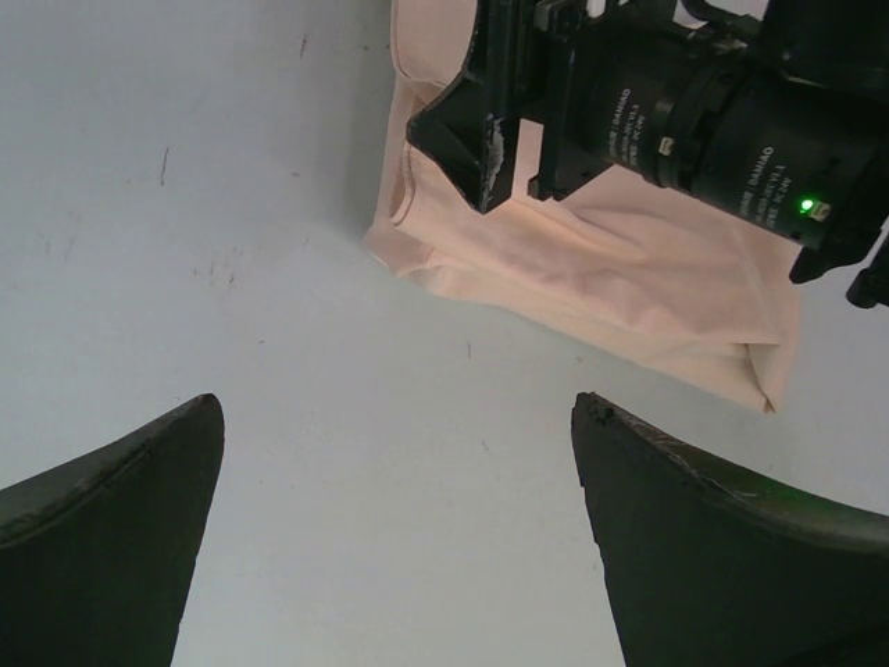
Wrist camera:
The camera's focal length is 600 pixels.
Prompt: The beige cloth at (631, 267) — left of the gripper or not?
Response: No.

